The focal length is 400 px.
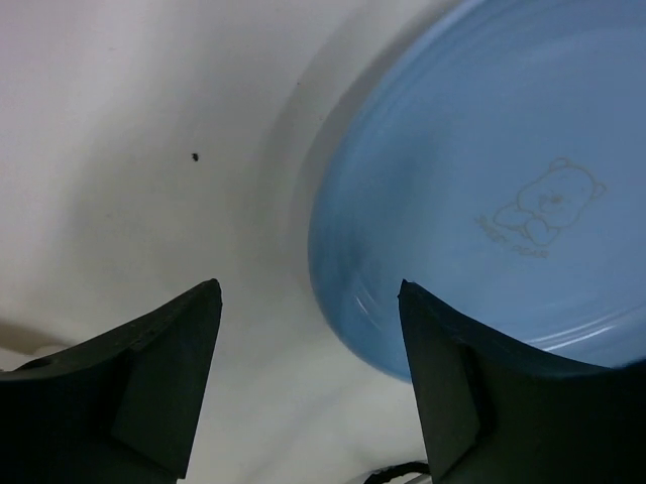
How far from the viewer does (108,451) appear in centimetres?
7.4

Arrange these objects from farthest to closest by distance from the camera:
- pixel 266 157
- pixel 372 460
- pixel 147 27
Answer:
pixel 372 460 → pixel 266 157 → pixel 147 27

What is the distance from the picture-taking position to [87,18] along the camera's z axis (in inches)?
4.56

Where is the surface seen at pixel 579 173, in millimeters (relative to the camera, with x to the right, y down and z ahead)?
(100, -27, 154)

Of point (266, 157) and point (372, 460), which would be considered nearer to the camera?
point (266, 157)

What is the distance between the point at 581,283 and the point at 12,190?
9.98 inches

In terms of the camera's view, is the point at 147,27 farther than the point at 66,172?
No

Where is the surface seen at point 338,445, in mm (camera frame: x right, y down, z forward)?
(9, 152, 294)

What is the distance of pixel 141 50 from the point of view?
122 millimetres

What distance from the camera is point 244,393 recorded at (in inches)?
9.65

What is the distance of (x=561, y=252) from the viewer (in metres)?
0.180

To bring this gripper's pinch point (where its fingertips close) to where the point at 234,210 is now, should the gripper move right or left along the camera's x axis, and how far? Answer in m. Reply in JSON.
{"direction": "left", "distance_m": 0.031}

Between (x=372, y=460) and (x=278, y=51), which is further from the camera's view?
(x=372, y=460)

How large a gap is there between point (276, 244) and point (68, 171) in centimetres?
8.4

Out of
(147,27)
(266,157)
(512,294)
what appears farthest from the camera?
(512,294)

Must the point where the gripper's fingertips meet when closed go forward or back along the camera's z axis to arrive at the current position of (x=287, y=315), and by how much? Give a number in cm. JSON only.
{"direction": "forward", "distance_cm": 5.1}

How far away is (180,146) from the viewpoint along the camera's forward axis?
0.466ft

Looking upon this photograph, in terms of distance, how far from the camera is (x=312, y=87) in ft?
0.429

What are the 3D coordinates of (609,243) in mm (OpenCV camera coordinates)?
(128, 0, 177)

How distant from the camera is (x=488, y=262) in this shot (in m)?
0.182

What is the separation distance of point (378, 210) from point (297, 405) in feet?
0.517

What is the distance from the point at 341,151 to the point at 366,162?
0.035 ft

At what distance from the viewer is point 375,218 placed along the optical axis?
0.164 m

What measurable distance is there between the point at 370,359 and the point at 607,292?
0.125 m

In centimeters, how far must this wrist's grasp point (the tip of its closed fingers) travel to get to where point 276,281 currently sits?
4.0

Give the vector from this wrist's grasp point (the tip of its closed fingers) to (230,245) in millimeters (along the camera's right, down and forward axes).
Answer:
(-35, -17, 22)

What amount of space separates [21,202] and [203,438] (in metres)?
0.202
